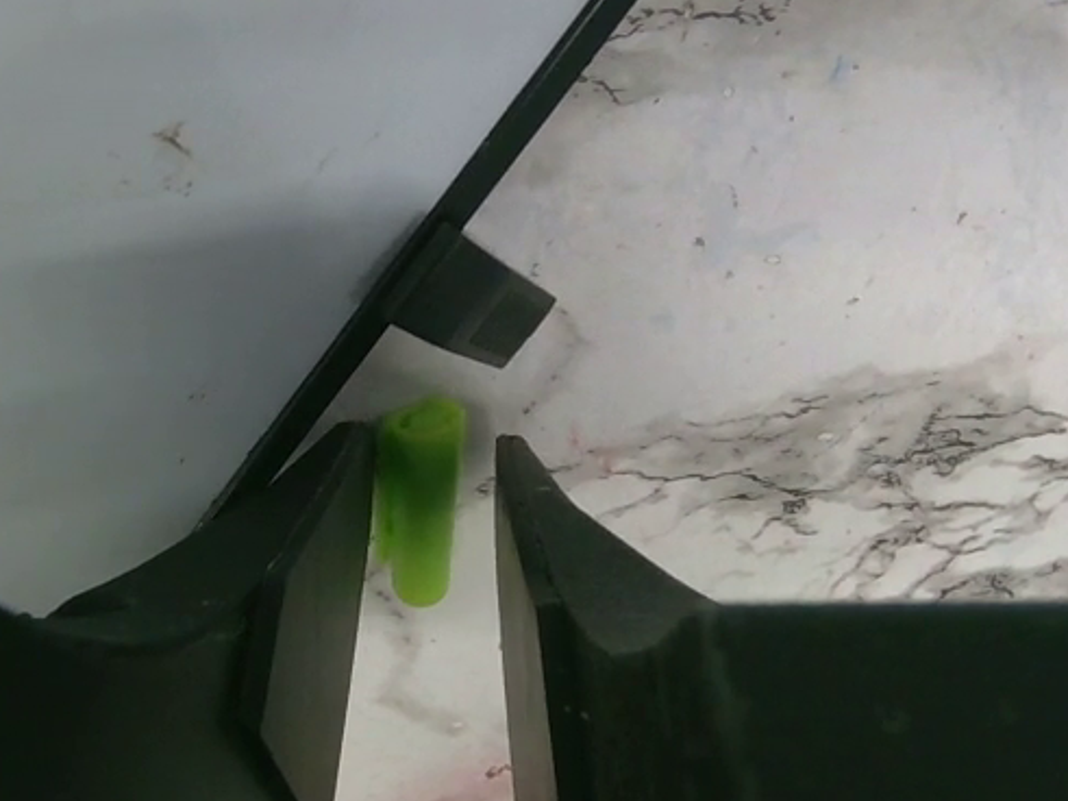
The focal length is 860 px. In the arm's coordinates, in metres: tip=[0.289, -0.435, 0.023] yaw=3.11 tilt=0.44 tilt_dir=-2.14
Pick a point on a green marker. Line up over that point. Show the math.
Green marker: pixel (418, 436)
Going straight down, the gripper lands at: (423, 455)
Error right in the picture ≈ 0.000 m
Error up in the picture ≈ 0.005 m
Picture right, in the arm's axes = (cos(yaw), sin(yaw)) = (cos(3.11), sin(3.11)) = (-1.000, 0.032)
Picture up, in the arm's axes = (-sin(yaw), cos(yaw)) = (-0.032, -1.000)
Move = error right × picture right + error up × picture up = 0.000 × (-1.000, 0.032) + 0.005 × (-0.032, -1.000) = (0.000, -0.005) m
Goal = tip + move = (0.289, -0.435) + (0.000, -0.005) = (0.289, -0.440) m
Length of the move = √(0.000² + (-0.005)²) = 0.005 m
Lined up before the move (within 0.02 m)? 0.005 < 0.02, so yes
